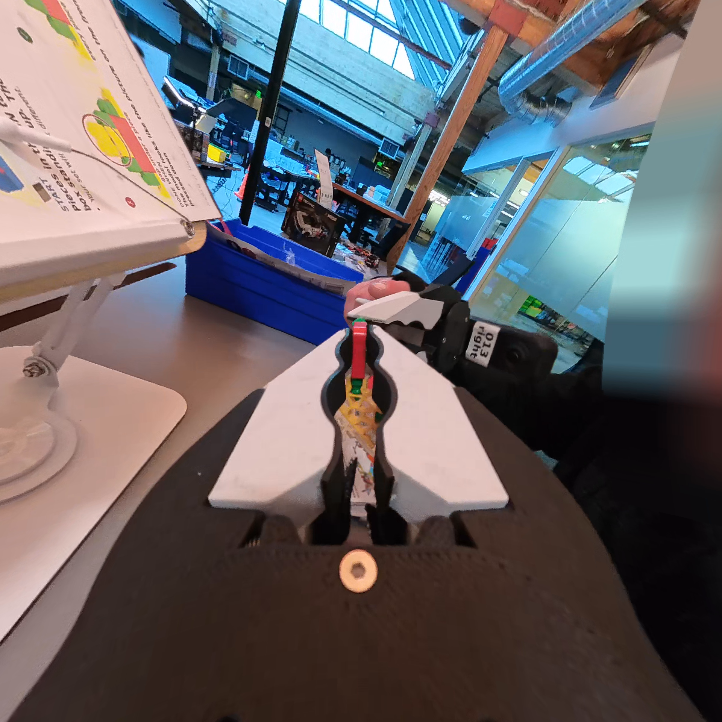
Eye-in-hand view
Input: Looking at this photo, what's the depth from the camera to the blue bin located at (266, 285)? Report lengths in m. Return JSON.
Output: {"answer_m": 0.471}
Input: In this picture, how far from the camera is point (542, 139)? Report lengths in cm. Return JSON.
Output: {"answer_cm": 392.1}
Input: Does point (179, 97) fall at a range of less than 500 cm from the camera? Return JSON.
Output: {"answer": true}
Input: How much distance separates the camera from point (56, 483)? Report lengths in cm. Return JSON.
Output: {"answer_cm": 21.0}
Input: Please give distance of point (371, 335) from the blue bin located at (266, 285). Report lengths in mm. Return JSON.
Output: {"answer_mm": 395}
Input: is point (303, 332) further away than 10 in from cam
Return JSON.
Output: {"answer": true}
